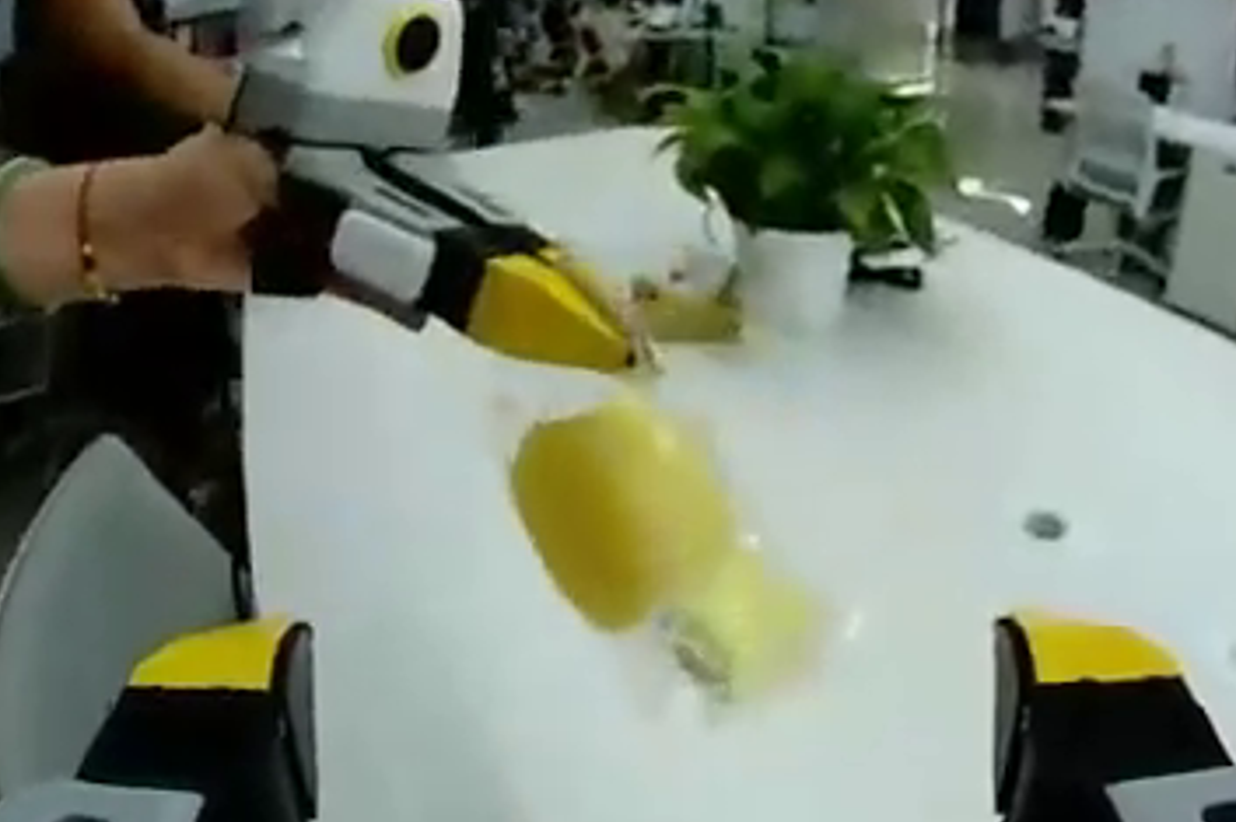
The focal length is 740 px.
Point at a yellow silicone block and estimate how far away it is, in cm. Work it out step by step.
Location: (618, 491)
Edge pixels: (579, 415), (670, 596)
Size in pixels = √((670 − 579)² + (596 − 415)²) = 203 px
True size ≈ 6.4 cm
Depth = focal length × true size ÷ size in pixels = 740 × 6.4 ÷ 203 = 23.3 cm
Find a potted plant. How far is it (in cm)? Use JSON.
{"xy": [828, 162], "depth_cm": 80.2}
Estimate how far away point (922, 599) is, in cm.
49.3
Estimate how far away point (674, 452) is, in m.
0.23
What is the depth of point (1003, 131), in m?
5.24
